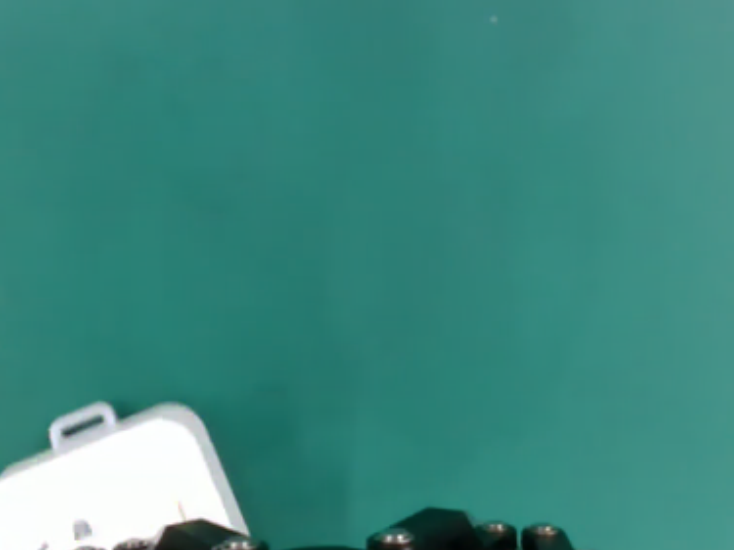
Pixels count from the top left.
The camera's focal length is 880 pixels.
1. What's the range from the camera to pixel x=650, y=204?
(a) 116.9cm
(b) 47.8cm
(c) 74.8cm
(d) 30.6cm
d
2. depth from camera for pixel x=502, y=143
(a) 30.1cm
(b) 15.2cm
a
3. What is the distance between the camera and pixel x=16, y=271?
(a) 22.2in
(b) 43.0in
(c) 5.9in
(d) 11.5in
d
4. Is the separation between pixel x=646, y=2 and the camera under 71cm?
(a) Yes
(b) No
a
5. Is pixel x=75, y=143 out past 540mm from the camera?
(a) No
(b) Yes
a
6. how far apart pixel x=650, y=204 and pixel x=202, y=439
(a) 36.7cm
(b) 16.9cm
b
